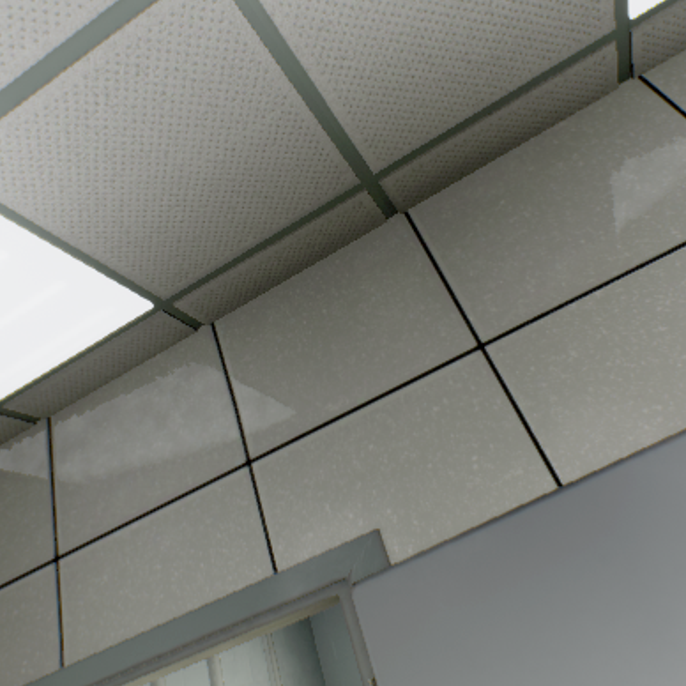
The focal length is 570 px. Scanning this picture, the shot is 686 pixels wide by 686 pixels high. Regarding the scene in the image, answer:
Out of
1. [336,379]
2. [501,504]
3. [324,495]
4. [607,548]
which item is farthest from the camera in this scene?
[336,379]

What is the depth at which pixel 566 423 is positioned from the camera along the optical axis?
5.86ft

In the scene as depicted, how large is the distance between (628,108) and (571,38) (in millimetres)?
395

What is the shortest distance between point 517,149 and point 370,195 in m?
0.61

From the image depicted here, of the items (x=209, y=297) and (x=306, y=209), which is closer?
(x=306, y=209)

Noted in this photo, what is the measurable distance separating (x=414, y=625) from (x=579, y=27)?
1.92m

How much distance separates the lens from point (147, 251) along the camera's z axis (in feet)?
6.78

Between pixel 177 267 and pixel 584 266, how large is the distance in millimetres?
1492

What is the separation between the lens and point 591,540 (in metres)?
1.46

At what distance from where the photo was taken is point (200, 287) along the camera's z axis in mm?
2344

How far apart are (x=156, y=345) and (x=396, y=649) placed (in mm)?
1593

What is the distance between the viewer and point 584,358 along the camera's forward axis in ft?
5.99

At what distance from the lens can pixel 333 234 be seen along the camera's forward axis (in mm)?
2299

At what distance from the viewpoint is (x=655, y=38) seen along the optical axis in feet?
6.34

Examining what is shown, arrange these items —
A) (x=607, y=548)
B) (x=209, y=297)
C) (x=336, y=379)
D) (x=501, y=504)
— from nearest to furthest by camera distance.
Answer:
(x=607, y=548)
(x=501, y=504)
(x=336, y=379)
(x=209, y=297)

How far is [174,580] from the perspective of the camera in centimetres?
219

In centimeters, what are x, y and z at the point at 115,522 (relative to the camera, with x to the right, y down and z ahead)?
(-94, 73, 241)

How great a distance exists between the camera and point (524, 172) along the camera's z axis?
2140 millimetres

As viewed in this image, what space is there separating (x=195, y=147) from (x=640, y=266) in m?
1.49

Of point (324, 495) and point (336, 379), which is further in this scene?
point (336, 379)

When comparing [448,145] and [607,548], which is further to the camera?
[448,145]

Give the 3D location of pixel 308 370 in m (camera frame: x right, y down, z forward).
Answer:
(-0.14, 0.10, 2.26)

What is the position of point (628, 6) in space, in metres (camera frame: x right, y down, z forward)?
(0.95, -1.12, 1.80)
